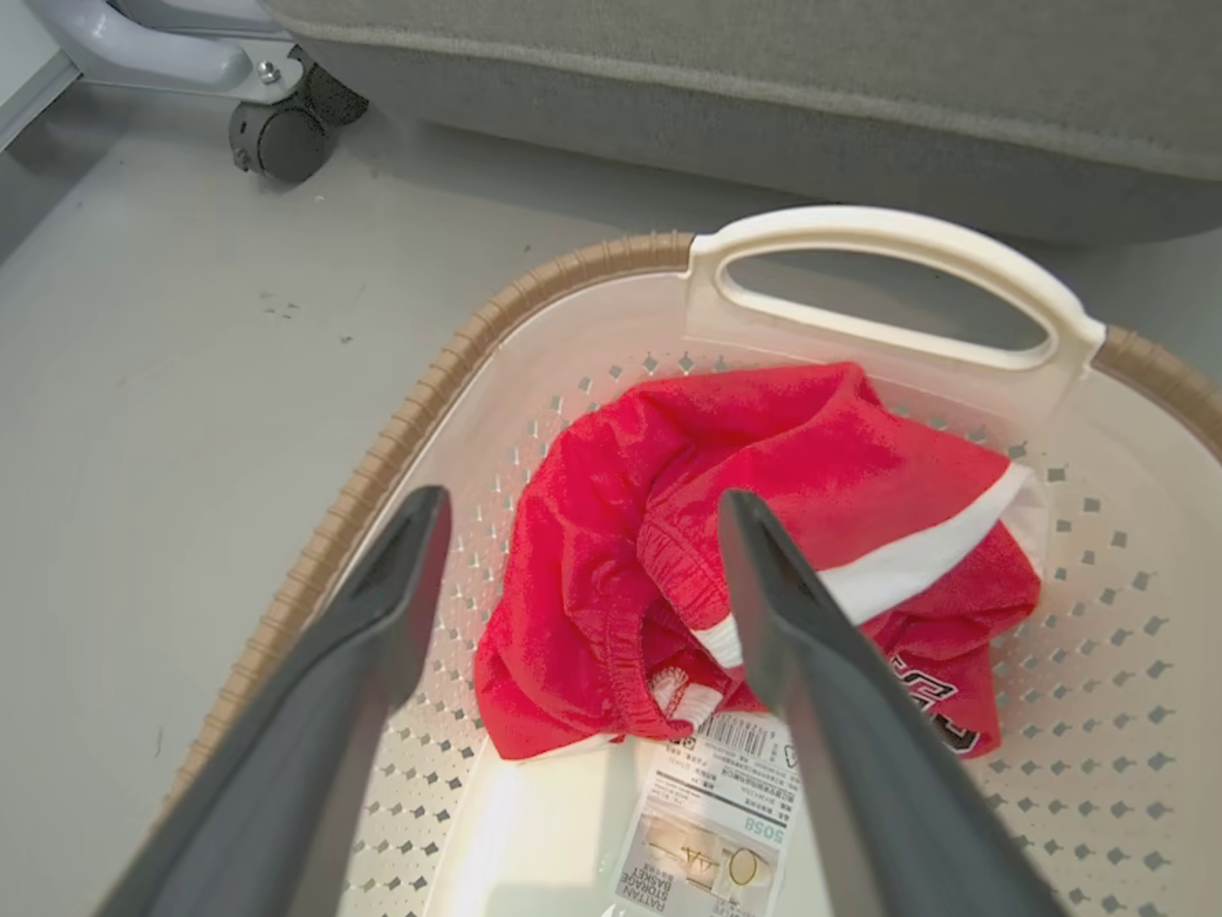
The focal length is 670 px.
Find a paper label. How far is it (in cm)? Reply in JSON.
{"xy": [710, 853], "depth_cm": 26.0}
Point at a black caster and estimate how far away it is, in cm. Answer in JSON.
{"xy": [283, 137], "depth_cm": 45.8}
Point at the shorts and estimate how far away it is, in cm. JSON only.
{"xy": [788, 455], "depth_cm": 21.1}
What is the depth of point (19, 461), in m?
0.404
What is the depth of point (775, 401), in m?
0.226
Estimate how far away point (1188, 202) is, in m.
0.260
